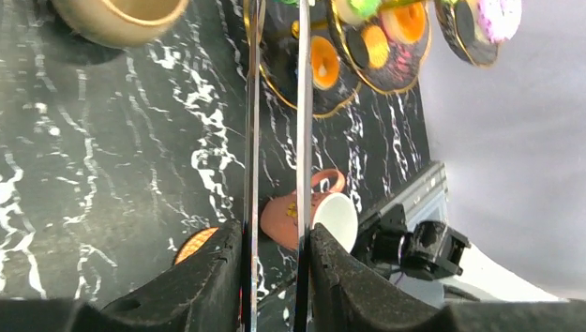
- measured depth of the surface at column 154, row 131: 41.3 centimetres
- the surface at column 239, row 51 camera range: 49.1 centimetres
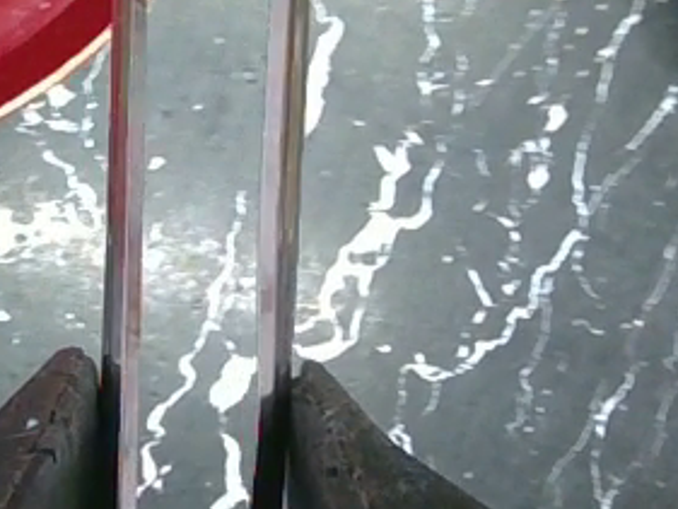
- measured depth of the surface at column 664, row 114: 39.4 centimetres
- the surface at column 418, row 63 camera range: 35.2 centimetres
